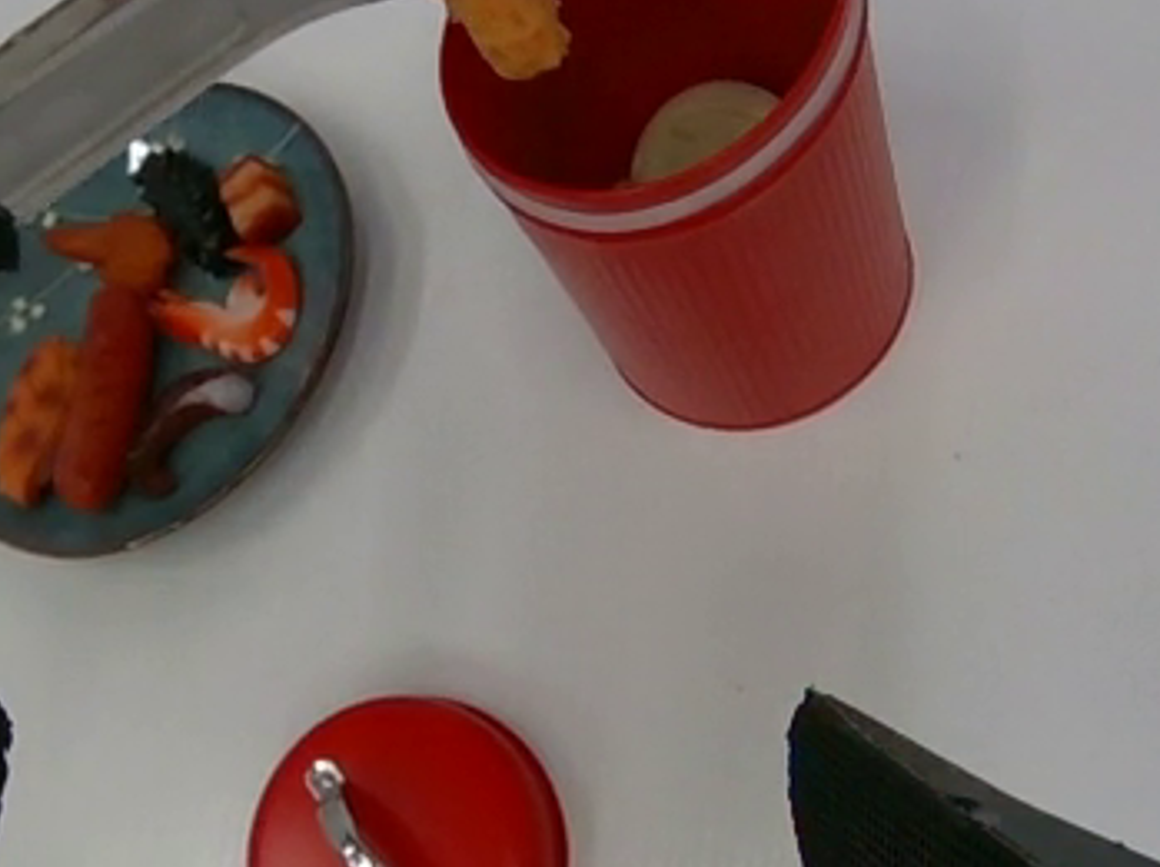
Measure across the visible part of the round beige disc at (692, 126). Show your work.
Actual size ≈ 4.4 cm
Endpoints: (633, 162), (758, 87)
Size in pixels = √((758 − 633)² + (162 − 87)²) = 146 px
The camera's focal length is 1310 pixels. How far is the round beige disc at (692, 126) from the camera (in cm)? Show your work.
Depth = focal length × actual size / size in pixels = 1310 × 4.4 / 146 = 39.5 cm
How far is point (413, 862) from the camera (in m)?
0.41
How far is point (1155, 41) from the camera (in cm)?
41.5
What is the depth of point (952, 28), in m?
0.45
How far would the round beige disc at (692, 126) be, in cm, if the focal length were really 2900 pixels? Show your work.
Depth = focal length × actual size / size in pixels = 2900 × 4.4 / 146 = 87.4 cm
